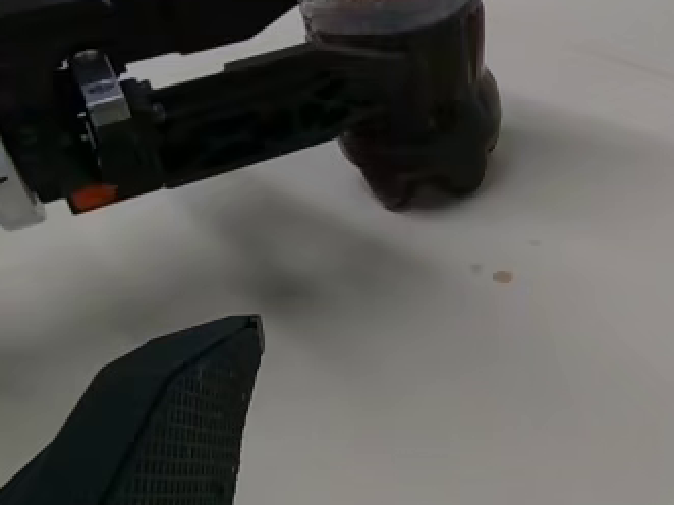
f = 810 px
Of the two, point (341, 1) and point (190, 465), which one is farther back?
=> point (341, 1)
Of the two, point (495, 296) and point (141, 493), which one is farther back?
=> point (495, 296)
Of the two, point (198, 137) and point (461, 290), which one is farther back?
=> point (461, 290)
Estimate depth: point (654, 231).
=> about 25.0 cm
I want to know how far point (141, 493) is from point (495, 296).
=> about 19.2 cm
